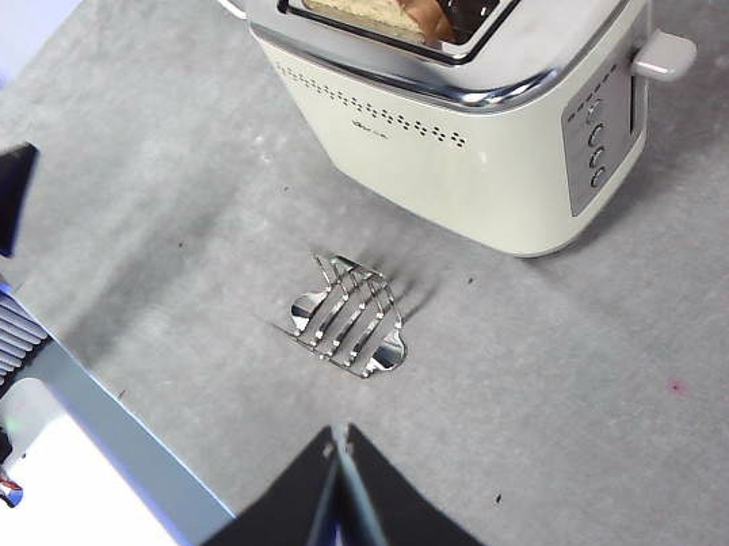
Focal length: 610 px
jaws-to-button at (595, 138) translation: 15.2 cm right / 4.2 cm up / 27.6 cm forward
jaws-to-toaster translation: 8.4 cm right / 5.0 cm up / 23.7 cm forward
